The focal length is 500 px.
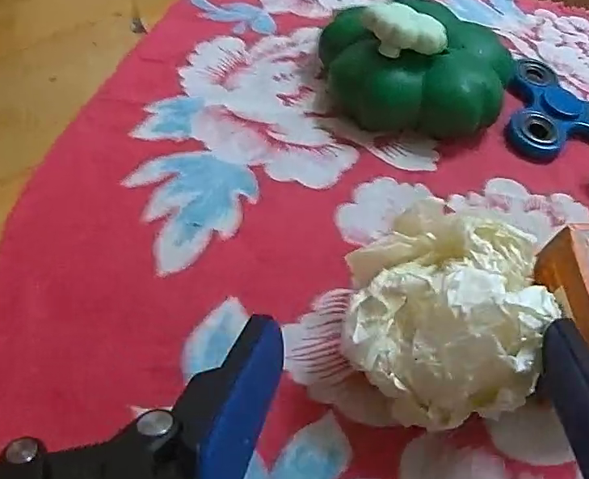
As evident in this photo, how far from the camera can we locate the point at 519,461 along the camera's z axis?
13.3 cm

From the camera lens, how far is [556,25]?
27.5 cm

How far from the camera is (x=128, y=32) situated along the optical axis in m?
1.19

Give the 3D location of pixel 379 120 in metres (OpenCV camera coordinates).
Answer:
(0.035, -0.050, 0.202)

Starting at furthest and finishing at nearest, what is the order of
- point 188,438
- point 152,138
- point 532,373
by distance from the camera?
point 152,138 > point 532,373 > point 188,438

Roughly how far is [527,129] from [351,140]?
0.08 metres

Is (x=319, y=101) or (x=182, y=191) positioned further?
(x=319, y=101)

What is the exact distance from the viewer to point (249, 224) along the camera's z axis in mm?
185

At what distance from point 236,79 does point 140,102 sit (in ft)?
0.16

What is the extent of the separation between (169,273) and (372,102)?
106mm

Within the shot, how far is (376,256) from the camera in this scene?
5.39 inches

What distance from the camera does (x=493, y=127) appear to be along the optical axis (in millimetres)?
216

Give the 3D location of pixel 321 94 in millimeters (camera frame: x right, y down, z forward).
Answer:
(12, -67, 226)

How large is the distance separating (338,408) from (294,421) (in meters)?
0.01

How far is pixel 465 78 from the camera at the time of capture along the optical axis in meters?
0.20

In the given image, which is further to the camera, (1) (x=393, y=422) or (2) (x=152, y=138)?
(2) (x=152, y=138)

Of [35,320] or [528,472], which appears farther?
[35,320]

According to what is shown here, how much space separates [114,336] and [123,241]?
3.8 cm

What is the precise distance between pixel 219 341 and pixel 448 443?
3.10 inches

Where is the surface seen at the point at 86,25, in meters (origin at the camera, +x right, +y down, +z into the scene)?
(-0.616, -0.565, 1.220)

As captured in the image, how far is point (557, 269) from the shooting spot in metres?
0.13

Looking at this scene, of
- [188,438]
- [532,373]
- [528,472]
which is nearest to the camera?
[188,438]

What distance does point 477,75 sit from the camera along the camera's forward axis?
19.7 centimetres
